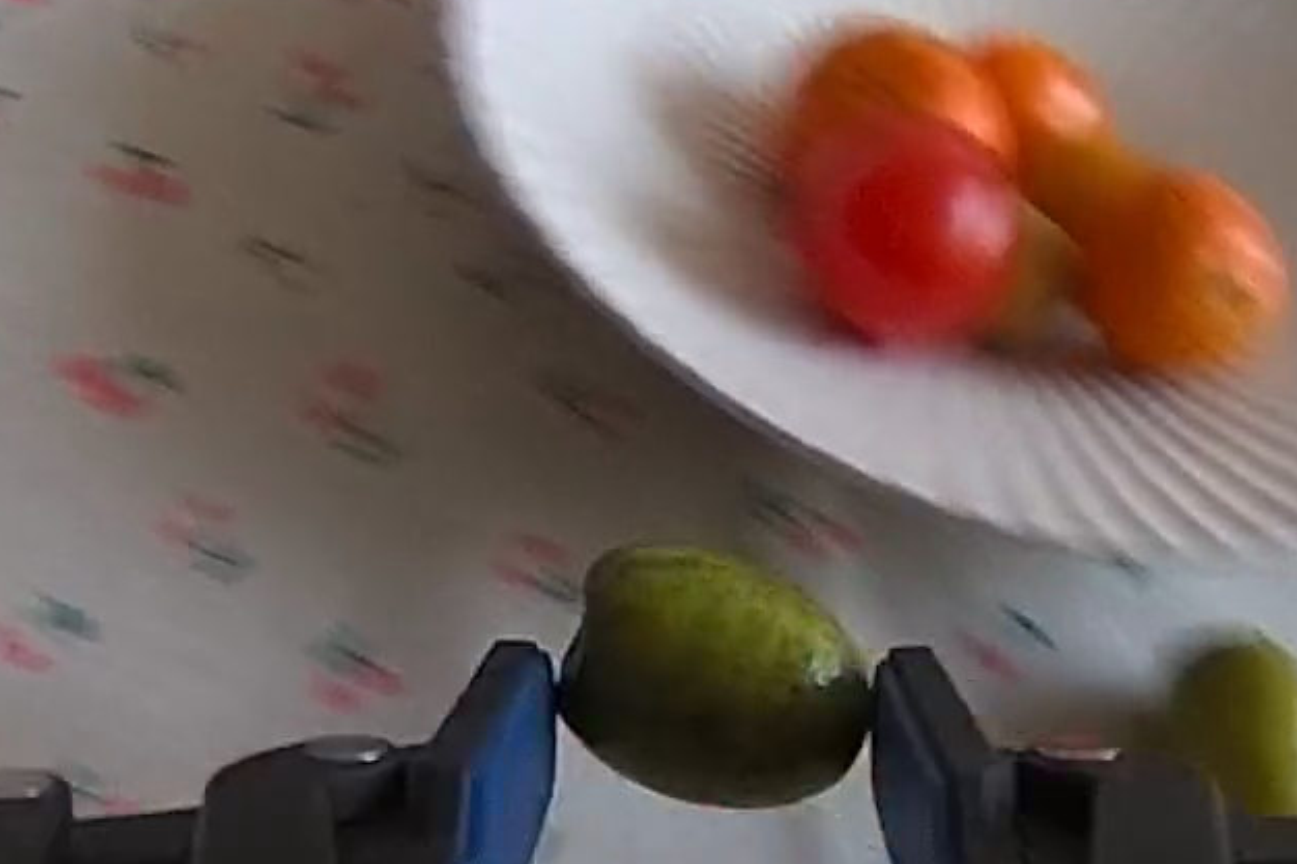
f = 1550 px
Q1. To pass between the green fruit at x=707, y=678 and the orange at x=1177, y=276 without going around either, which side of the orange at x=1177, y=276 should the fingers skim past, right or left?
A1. Left.

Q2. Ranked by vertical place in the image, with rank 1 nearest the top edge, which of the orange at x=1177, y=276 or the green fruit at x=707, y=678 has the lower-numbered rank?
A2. The orange.

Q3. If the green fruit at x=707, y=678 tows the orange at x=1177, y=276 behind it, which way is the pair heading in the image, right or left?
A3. Left.

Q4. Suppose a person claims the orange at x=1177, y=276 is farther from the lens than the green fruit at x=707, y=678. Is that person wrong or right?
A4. Right.

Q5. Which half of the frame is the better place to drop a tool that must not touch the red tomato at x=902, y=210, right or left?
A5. Left.

